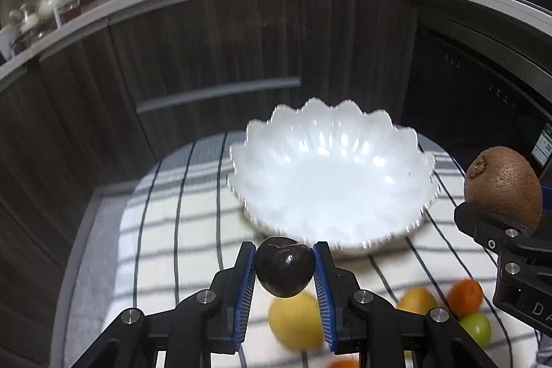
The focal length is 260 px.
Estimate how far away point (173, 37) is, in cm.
63.0
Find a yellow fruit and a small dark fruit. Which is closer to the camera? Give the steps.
Yellow fruit: pixel (417, 300), depth ≈ 21.7 cm
Small dark fruit: pixel (283, 262), depth ≈ 10.6 cm
Compare the depths: 10.6 < 21.7
Answer: small dark fruit
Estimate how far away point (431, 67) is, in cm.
64.6
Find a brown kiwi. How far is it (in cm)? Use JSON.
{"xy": [499, 180], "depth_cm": 10.3}
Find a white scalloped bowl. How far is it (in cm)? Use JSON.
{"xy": [345, 178], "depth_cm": 38.4}
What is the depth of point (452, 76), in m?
0.566
